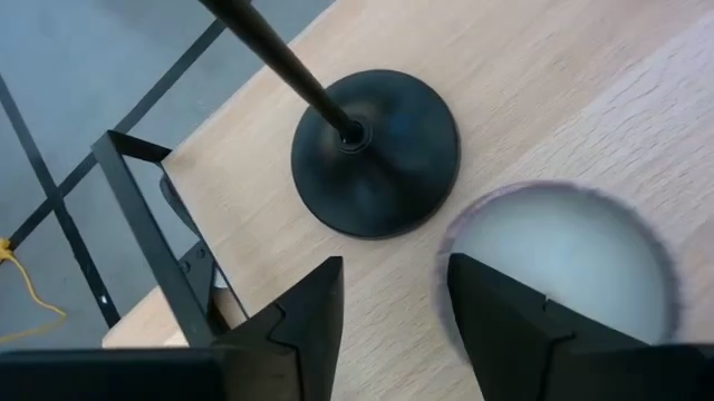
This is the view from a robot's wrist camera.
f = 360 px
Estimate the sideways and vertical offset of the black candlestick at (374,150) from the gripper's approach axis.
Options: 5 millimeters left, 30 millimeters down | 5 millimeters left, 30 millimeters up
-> 5 millimeters left, 30 millimeters up
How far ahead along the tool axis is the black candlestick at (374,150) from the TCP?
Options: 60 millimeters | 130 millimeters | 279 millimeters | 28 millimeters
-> 28 millimeters
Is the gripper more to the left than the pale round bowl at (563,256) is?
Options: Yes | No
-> Yes
